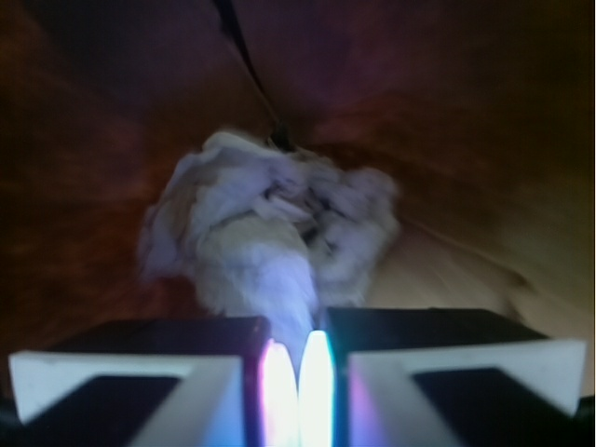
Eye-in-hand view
the surface at (546, 295) camera depth (meters) = 0.078
distance from camera to the surface at (578, 271) (meters) = 0.074
dist the surface at (562, 235) to the surface at (526, 283) (meters) = 0.016
the surface at (587, 236) depth from viewpoint (meters) = 0.071
range to the surface at (562, 235) (meters) = 0.075
spatial distance the surface at (546, 295) to the surface at (587, 236) (meters) = 0.019
the surface at (526, 283) depth estimate (meters) = 0.081
